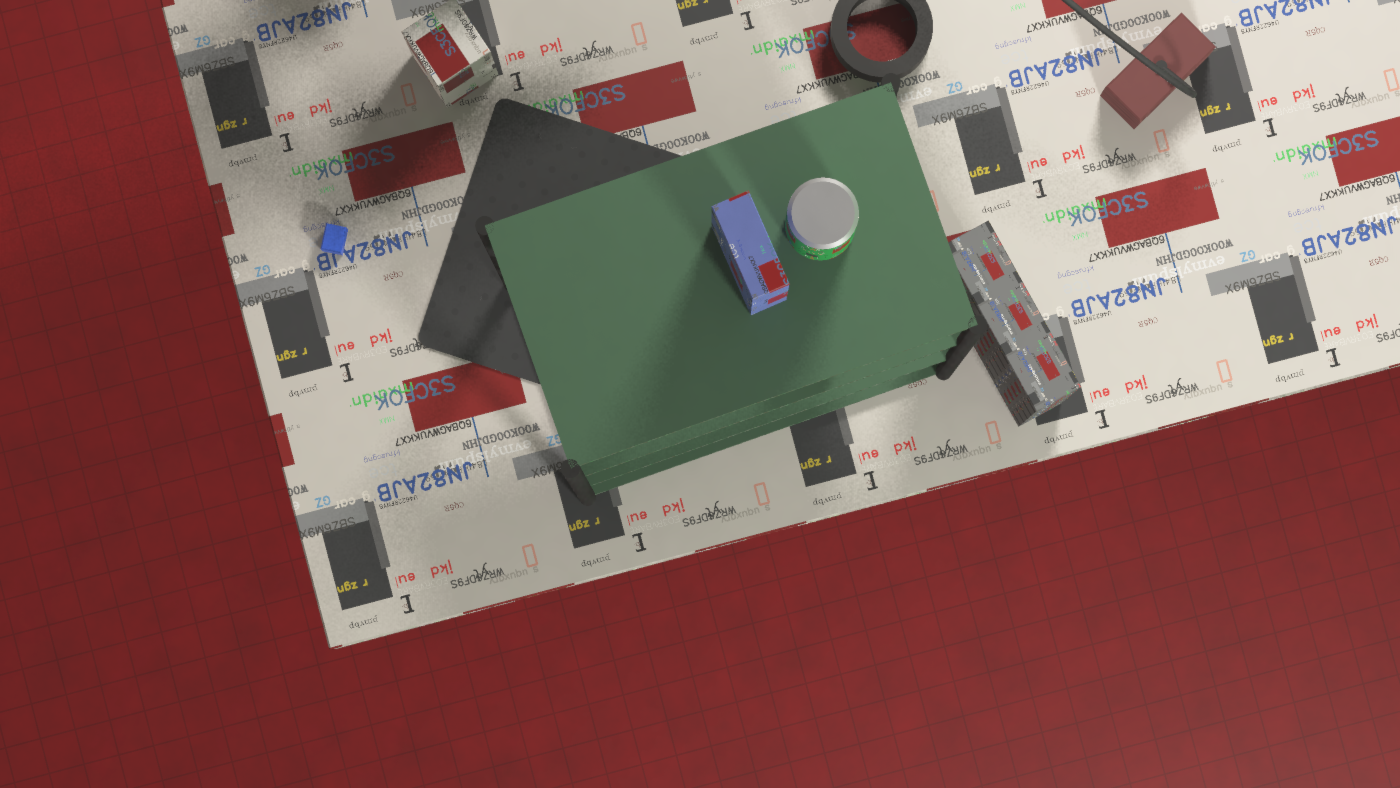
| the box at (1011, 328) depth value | 16.2 ft |
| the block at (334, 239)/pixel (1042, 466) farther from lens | pixel (1042, 466) |
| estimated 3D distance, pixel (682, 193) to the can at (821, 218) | 0.6 ft |
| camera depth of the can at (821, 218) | 14.5 ft |
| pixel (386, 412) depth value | 17.1 ft |
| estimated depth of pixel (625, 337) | 14.9 ft |
